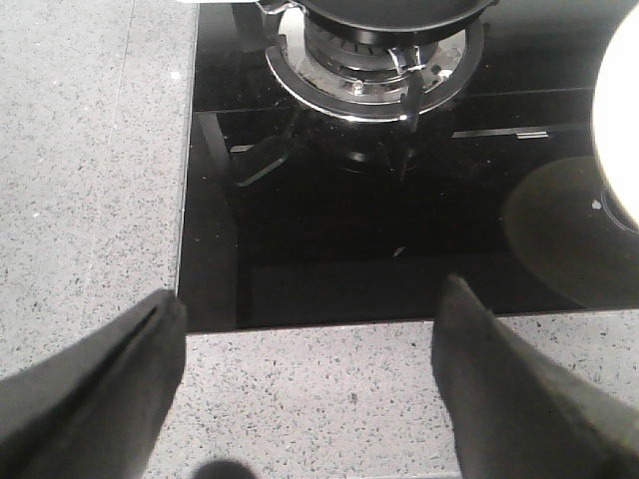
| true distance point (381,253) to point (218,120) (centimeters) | 16.7 |
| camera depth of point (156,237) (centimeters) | 34.0 |
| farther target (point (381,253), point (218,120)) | point (218,120) |
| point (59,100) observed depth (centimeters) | 39.9 |
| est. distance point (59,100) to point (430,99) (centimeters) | 29.6 |
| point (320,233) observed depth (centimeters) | 33.5 |
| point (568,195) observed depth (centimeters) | 34.4 |
